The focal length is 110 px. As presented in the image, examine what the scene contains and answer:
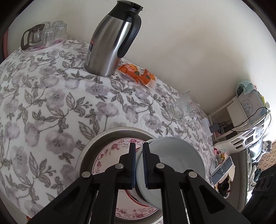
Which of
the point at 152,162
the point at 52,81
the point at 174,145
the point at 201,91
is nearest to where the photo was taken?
the point at 152,162

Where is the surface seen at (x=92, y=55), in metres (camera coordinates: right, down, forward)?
(-0.144, -0.199, 0.273)

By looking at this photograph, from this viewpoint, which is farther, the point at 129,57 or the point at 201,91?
the point at 201,91

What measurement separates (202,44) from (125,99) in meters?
0.472

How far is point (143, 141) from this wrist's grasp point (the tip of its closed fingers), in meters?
0.114

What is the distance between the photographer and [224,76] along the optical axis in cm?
44.4

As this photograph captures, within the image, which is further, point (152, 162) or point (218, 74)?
point (218, 74)

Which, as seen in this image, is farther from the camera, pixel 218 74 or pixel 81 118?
pixel 218 74

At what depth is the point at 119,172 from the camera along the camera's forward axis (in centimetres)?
7.3

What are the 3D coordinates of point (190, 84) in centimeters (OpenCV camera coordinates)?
(31.6, -20.4, 55.6)

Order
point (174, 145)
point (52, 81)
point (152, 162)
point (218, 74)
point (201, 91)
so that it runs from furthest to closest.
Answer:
point (201, 91) → point (218, 74) → point (52, 81) → point (174, 145) → point (152, 162)

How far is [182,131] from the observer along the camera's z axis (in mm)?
409

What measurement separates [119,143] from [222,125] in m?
0.573

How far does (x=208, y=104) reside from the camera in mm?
643

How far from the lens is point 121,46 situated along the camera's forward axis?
8.61 inches

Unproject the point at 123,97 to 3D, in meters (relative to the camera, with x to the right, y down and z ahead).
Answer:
(-0.045, -0.067, 0.340)

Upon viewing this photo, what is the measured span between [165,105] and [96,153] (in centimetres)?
34.1

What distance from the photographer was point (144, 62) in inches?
19.68

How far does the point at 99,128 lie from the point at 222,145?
27.10 inches

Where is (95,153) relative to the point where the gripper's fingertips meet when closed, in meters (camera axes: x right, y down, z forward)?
(-0.076, 0.030, 0.046)

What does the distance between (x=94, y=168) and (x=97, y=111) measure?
162 millimetres

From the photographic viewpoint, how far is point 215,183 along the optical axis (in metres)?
0.352

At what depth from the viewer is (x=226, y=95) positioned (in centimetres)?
53.9

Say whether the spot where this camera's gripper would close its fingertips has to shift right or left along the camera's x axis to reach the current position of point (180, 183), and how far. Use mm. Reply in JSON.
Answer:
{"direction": "right", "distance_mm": 32}

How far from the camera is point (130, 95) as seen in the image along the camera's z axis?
36.1cm

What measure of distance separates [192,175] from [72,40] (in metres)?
0.657

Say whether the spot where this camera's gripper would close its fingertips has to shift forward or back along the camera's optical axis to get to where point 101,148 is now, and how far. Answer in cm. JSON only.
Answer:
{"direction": "forward", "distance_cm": 5.7}
